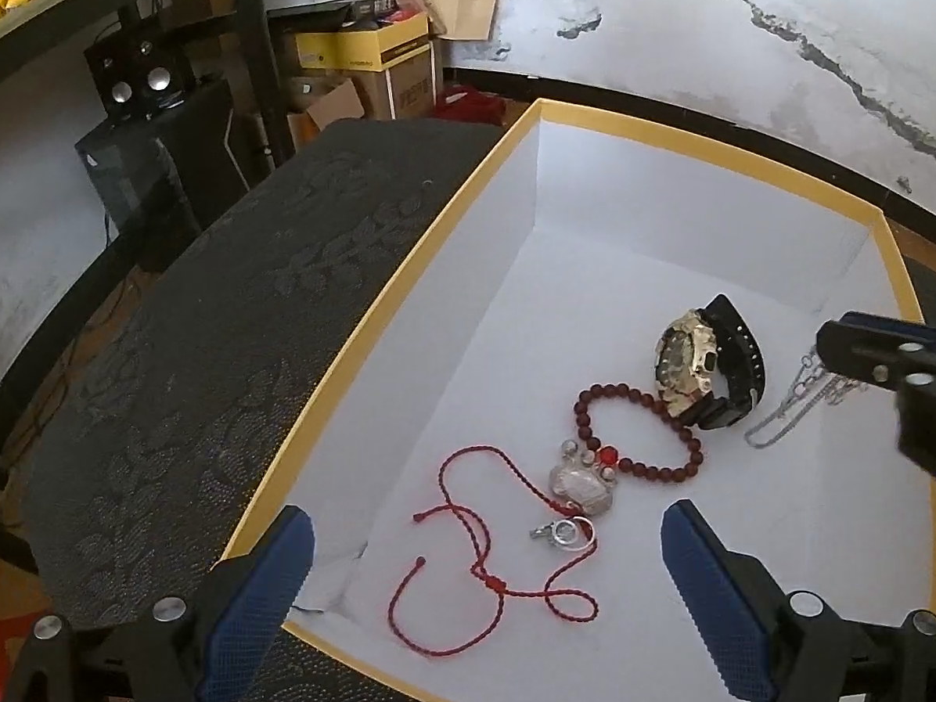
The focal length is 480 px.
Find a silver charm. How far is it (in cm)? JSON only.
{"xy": [582, 483], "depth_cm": 22.8}
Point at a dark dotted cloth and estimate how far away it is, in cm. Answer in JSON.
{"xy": [152, 462], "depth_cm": 24.2}
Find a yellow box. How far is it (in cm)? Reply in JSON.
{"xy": [352, 48], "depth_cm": 94.9}
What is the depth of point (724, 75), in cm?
112.5
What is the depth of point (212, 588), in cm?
7.4
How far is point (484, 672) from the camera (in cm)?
18.3
